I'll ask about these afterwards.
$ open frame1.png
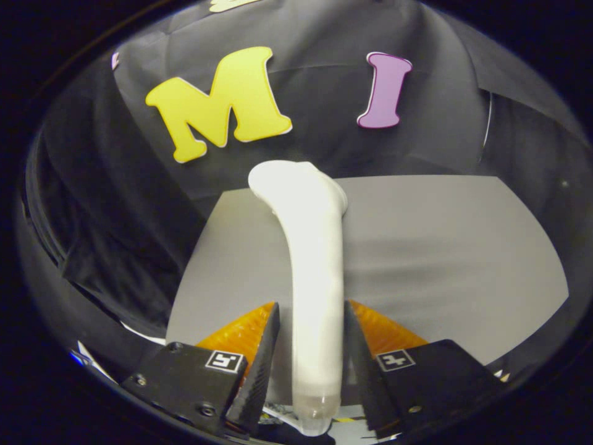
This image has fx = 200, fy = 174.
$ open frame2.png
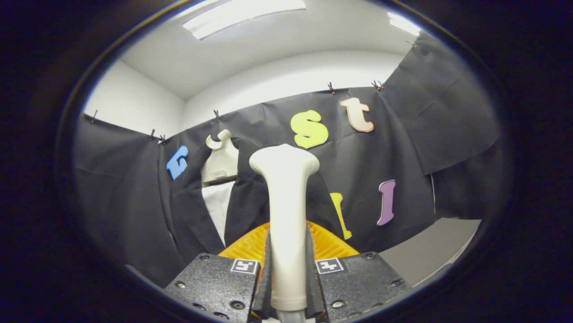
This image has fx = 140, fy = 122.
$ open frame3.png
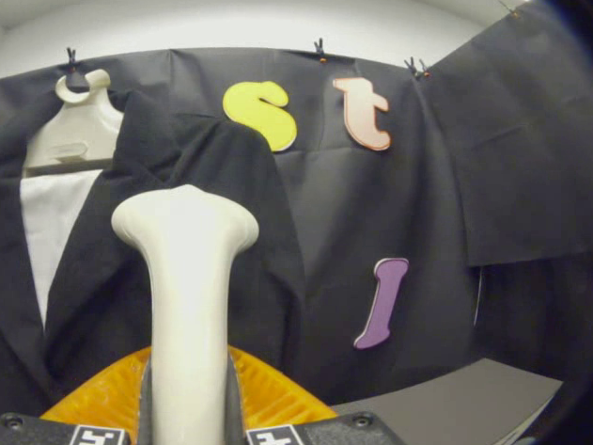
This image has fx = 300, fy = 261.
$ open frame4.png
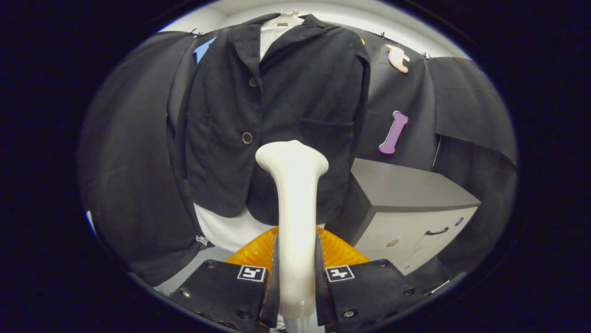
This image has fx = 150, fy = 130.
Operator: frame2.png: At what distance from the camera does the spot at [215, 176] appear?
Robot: I'd say 10.9 inches.
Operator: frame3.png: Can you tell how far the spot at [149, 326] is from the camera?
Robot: The camera is 7.8 inches from the spot at [149, 326].
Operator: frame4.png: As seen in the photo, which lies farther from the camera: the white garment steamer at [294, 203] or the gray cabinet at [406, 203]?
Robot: It would be the gray cabinet.
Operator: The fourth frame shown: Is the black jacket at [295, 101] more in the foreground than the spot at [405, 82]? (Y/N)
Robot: Y
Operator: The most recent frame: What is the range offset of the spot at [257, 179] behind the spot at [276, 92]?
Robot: 1.6 inches farther.
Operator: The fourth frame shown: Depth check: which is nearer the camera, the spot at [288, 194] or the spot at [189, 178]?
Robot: The spot at [288, 194], I think.
